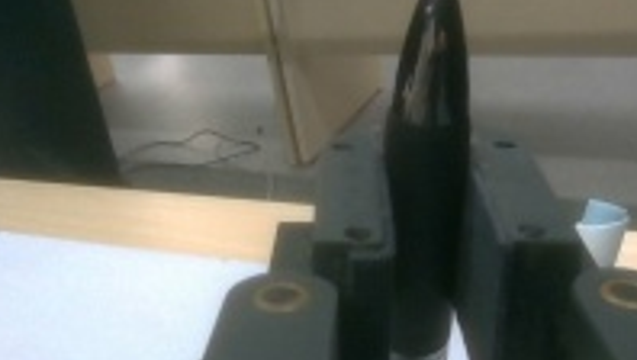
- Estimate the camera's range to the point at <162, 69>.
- Around 284.3 cm.
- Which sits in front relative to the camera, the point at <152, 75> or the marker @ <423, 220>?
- The closer one is the marker @ <423, 220>.
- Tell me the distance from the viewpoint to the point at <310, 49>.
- Looks like 172.6 cm.
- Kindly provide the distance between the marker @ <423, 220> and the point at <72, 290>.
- About 39.3 cm.
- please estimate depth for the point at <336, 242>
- About 7.5 cm from the camera.
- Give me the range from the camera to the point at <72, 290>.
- 44.3 cm from the camera.
